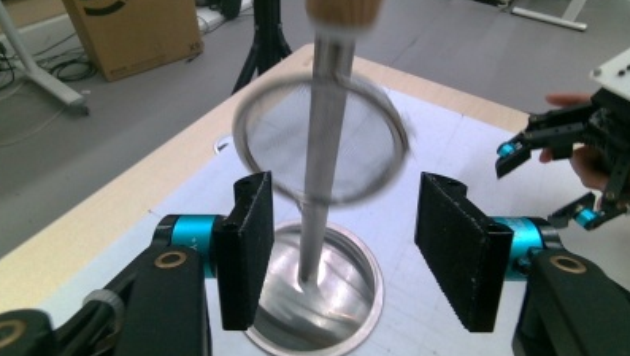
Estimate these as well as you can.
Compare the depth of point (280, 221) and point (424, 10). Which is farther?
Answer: point (424, 10)
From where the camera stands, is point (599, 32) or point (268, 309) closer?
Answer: point (268, 309)
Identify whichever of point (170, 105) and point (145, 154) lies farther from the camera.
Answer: point (170, 105)
